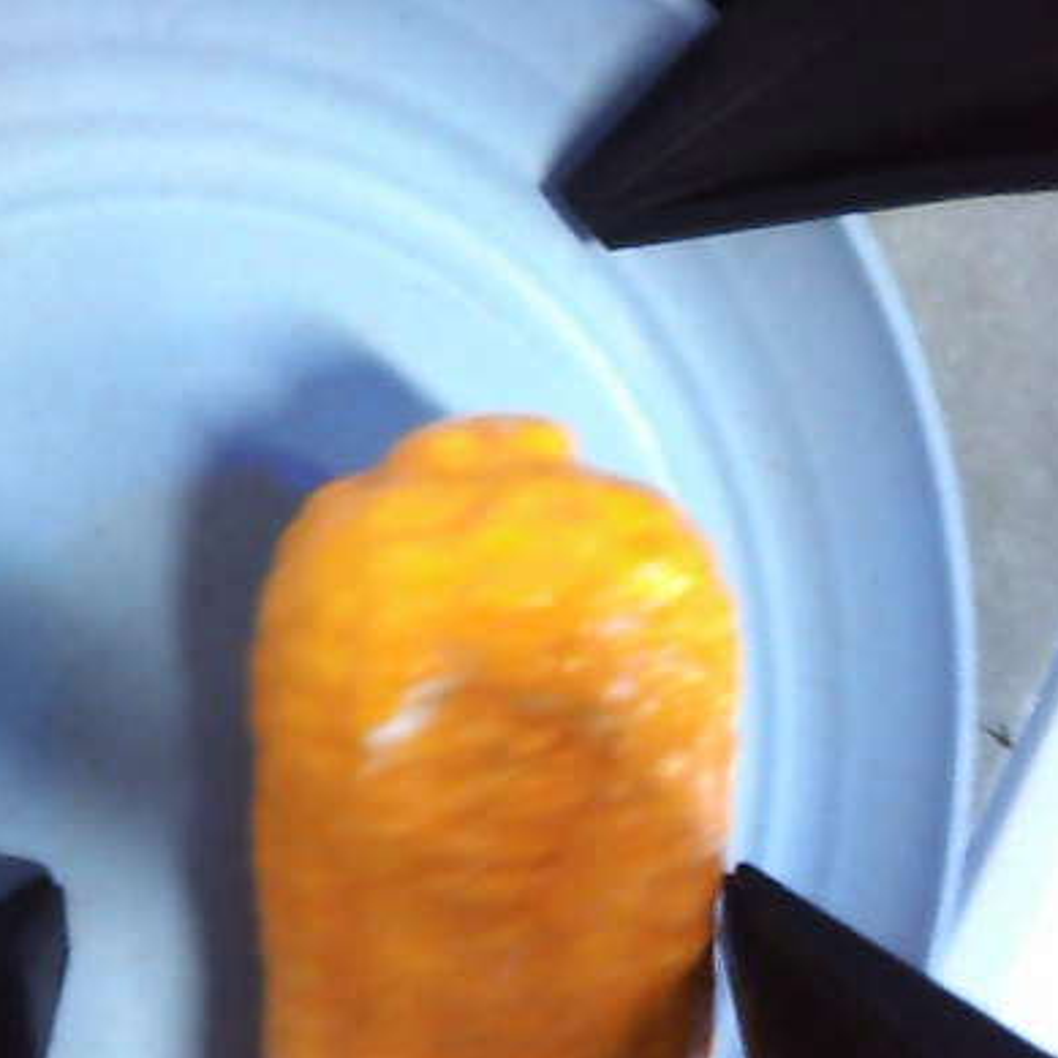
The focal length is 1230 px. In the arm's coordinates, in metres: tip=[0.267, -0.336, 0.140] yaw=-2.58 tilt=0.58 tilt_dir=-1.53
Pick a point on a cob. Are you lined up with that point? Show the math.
Cob: pixel (493, 825)
Spot straight below the gripper: (408, 904)
Offset right in the image: about 0.003 m
Offset up in the image: about 0.009 m
Image right, in the arm's axes = (cos(yaw), sin(yaw)) = (cos(-2.58), sin(-2.58)) = (-0.846, -0.533)
Image up, in the arm's axes = (-sin(yaw), cos(yaw)) = (0.533, -0.846)
Move = offset right * image right + offset up * image up = 0.003 * (-0.846, -0.533) + 0.009 * (0.533, -0.846) = (0.002, -0.009) m
Target = tip + move = (0.267, -0.336) + (0.002, -0.009) = (0.269, -0.345) m
Length of the move = sqrt(0.002^2 + (-0.009)^2) = 0.009 m
Lined up (within 0.02 m)? 0.009 < 0.02, so yes
